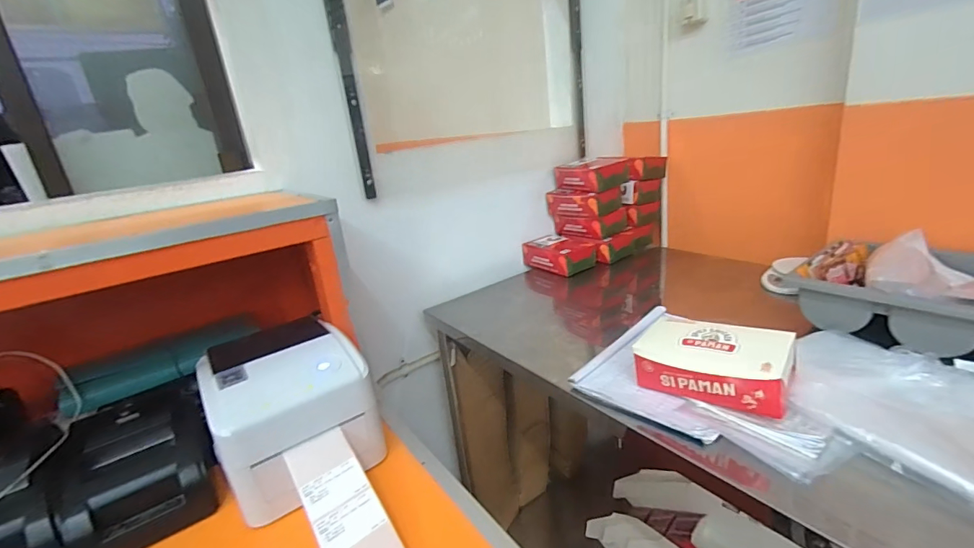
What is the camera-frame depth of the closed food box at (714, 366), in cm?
59.8
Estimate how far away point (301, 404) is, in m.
0.478
